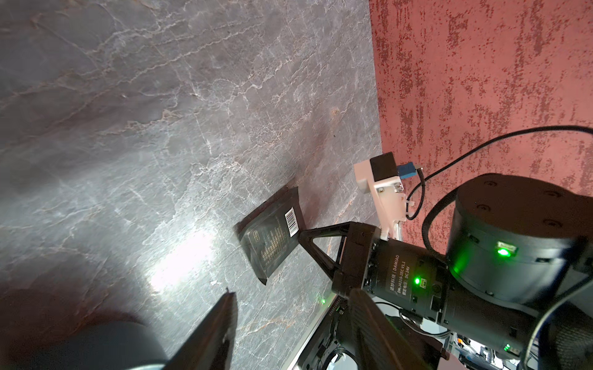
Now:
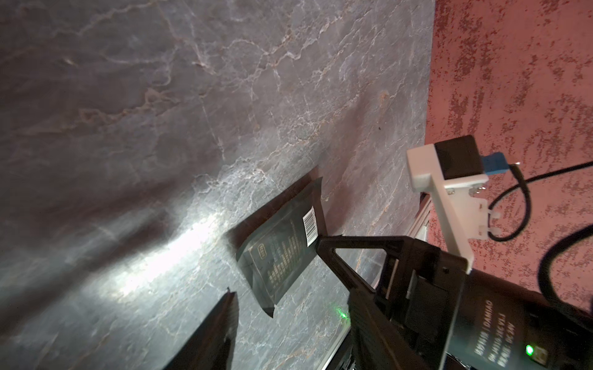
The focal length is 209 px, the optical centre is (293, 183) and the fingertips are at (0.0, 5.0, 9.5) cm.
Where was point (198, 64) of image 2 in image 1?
[193, 94]
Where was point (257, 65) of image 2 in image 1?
[231, 93]
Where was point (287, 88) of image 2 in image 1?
[253, 107]
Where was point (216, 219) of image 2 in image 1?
[206, 195]
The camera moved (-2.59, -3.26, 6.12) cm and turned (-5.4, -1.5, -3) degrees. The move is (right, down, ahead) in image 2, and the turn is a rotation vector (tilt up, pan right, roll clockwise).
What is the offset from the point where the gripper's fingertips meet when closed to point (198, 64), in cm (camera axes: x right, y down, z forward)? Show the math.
In image 1: (193, 94)
Lens distortion: small
With the camera's turn undone = (193, 94) rotated by (5.4, 1.5, 3) degrees = (201, 66)
Parallax in x = 201 - 198 = 3 px, too small to triangulate
Depth by eye ≈ 10.1 cm
Right of the camera ≈ -4.6 cm
Down from the camera ≈ -5.4 cm
From the fingertips = (right, down, depth) - fingertips = (-4.6, -5.4, 10.1) - (0.0, 5.0, 9.5) = (-4.6, -10.4, 0.6) cm
Between the fingers? no
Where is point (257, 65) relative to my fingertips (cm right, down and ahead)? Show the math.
In image 1: (231, 93)
Lens distortion: small
With the camera's turn undone = (231, 93) rotated by (5.4, 1.5, 3) degrees = (240, 66)
Parallax in x = 240 - 257 = -17 px
Pixels from centre = 240 - 293 = -53 px
Depth = (focal length · move right - pixels from centre · move ahead) / parallax = (209 · (-2.59) - (-53) · 6.12) / (-17) = (-541.31 - (-324.36)) / (-17) = -216.95 / (-17) = 12.8 cm
Right of the camera ≈ -2.3 cm
Down from the camera ≈ -6.8 cm
From the fingertips = (right, down, depth) - fingertips = (-2.3, -6.8, 12.8) - (0.0, 5.0, 9.5) = (-2.3, -11.8, 3.3) cm
Between the fingers? no
